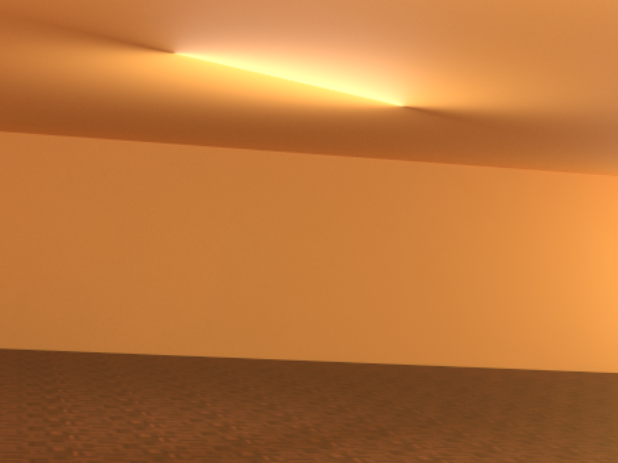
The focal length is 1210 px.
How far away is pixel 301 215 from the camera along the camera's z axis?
33.0 feet

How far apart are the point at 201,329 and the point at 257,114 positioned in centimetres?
310

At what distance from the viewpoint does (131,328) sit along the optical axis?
9731mm

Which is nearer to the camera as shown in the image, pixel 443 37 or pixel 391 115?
pixel 443 37

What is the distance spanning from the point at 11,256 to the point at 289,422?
388 cm

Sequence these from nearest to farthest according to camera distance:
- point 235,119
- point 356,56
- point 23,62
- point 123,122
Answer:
1. point 356,56
2. point 23,62
3. point 235,119
4. point 123,122

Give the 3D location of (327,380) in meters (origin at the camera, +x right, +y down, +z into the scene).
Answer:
(0.13, 1.07, 8.66)

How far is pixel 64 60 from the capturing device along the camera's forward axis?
5.42 m

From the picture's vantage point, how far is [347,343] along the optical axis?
1015cm

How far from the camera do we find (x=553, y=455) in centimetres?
593

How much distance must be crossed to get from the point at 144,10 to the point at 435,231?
6.45 meters

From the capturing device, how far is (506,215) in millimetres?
10482

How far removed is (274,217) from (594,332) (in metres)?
3.02

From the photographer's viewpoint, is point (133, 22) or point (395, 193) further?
point (395, 193)

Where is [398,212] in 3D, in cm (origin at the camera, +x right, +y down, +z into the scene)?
(75, -16, 1025)

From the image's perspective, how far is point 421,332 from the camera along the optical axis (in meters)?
10.3

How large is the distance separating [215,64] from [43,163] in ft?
15.1

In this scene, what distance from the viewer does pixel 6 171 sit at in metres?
9.50

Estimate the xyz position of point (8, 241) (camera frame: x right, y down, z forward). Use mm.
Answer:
(-2376, 74, 9504)

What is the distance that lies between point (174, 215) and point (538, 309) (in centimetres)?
325

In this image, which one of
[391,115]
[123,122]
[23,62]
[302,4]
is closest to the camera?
[302,4]

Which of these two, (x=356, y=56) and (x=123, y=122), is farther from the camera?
(x=123, y=122)

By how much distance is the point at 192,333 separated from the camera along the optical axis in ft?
32.3
